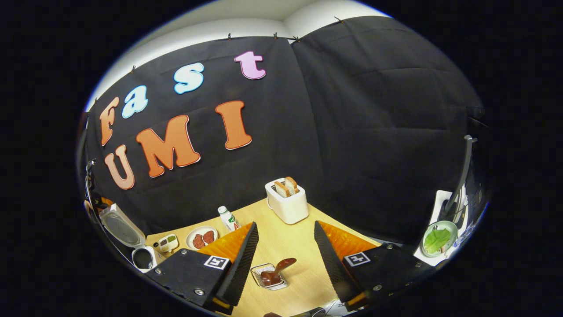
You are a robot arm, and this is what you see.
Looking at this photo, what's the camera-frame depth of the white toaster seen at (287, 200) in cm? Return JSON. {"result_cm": 51.7}
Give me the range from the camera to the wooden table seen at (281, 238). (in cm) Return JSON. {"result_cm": 49.2}
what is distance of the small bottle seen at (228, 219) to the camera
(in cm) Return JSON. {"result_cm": 48.9}
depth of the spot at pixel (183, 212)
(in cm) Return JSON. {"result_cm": 66.5}
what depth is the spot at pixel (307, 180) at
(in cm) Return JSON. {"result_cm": 108.7}
